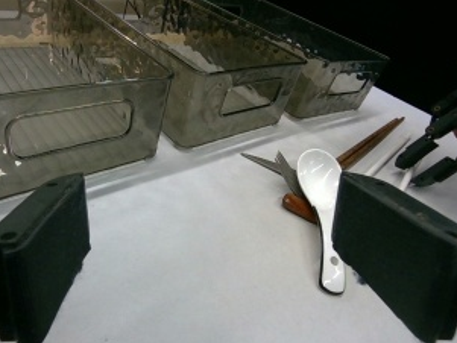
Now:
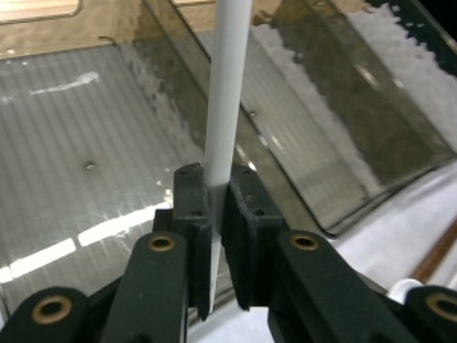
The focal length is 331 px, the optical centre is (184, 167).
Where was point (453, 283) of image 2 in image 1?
[373, 173]
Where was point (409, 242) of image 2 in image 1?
[323, 148]
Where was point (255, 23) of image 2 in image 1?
[170, 40]
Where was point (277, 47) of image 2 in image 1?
[189, 51]
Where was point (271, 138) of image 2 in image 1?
hidden
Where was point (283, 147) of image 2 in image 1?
hidden
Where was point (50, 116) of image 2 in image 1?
out of view
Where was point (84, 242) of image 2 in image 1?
hidden
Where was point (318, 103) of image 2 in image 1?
hidden
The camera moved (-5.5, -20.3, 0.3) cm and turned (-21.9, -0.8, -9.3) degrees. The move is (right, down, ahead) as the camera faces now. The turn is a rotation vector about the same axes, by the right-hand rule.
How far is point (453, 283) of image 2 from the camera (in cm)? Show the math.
In image 1: (373, 173)
Lens distortion: small
With the camera's turn undone = (373, 173) rotated by (21.9, 0.8, 9.3) degrees = (396, 75)
Disparity in y = 75 − 283 = -208 px
Pixels from centre = 75 − 167 = -92 px
Depth = (focal length × move down − pixels from centre × move ahead) / disparity = (331 × (-20.3) − (-92) × 0.3) / (-208) = (-6719.3 − (-27.6)) / (-208) = -6691.7 / (-208) = 32.2 cm
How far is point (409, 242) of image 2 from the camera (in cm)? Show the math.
In image 1: (323, 148)
Lens distortion: small
With the camera's turn undone = (323, 148) rotated by (21.9, 0.8, 9.3) degrees = (353, 38)
Disparity in y = 38 − 242 = -204 px
Pixels from centre = 38 − 167 = -129 px
Depth = (focal length × move down − pixels from centre × move ahead) / disparity = (331 × (-20.3) − (-129) × 0.3) / (-204) = (-6719.3 − (-38.7)) / (-204) = -6680.6 / (-204) = 32.7 cm
